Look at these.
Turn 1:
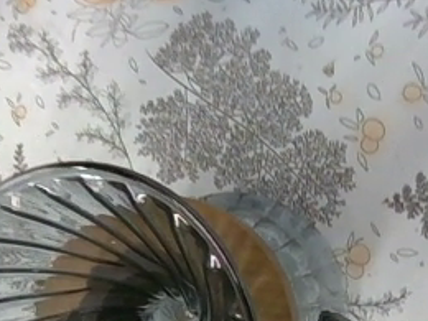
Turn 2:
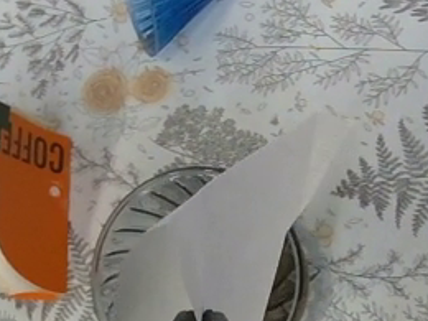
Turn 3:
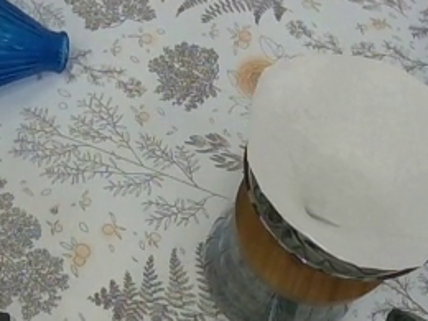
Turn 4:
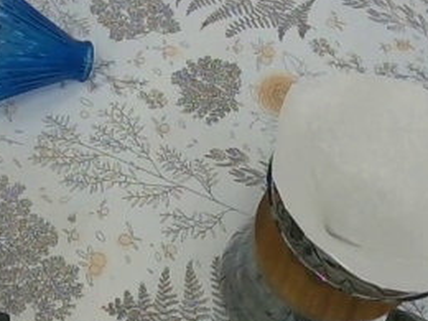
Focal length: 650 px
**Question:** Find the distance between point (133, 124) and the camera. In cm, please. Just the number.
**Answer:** 50.6

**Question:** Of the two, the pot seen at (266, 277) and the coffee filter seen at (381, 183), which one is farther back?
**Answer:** pot

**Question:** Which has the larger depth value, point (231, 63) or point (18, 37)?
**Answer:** point (231, 63)

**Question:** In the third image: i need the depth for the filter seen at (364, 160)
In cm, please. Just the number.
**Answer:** 30.4

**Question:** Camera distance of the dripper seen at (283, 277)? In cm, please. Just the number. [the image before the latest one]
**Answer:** 34.6

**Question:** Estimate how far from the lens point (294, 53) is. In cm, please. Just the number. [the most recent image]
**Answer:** 55.5

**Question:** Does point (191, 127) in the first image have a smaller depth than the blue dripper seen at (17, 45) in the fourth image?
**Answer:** Yes.

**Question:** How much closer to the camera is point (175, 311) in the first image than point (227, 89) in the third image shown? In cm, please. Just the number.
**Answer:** 28.6

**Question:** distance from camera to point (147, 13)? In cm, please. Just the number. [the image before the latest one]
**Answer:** 55.2

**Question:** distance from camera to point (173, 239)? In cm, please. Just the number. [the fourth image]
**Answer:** 46.6

